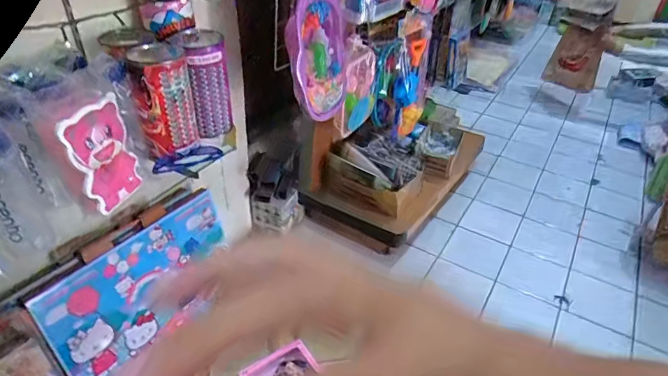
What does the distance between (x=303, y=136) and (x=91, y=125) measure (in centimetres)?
80.6

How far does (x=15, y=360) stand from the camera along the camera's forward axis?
2.621 feet

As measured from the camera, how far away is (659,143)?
206.0cm

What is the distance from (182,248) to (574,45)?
161.5cm

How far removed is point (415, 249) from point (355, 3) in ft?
2.64

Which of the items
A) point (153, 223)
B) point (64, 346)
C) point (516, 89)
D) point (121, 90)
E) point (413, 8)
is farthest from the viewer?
point (516, 89)

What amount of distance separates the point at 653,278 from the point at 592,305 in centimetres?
21.0

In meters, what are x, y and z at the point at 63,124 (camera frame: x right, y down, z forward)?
(-0.395, -0.093, 0.649)

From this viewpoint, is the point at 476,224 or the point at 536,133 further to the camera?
the point at 536,133

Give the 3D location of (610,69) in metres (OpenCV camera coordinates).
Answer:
(1.269, -0.544, 2.040)

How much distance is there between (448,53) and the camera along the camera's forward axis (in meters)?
1.89

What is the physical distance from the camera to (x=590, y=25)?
1.71 meters

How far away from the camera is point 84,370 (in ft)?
3.23

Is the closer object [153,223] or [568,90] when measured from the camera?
[153,223]

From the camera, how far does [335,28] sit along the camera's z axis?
1.16 m

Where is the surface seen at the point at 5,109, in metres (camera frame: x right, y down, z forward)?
(-0.479, -0.115, 0.648)

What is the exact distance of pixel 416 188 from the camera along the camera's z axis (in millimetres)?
1491

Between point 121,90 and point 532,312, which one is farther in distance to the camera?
point 532,312

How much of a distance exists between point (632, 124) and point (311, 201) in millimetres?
1563

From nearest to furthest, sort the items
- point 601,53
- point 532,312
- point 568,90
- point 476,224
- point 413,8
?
point 413,8 < point 532,312 < point 476,224 < point 601,53 < point 568,90

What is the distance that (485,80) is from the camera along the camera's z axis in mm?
2627

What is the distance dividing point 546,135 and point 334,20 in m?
1.35

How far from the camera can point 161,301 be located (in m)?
1.13
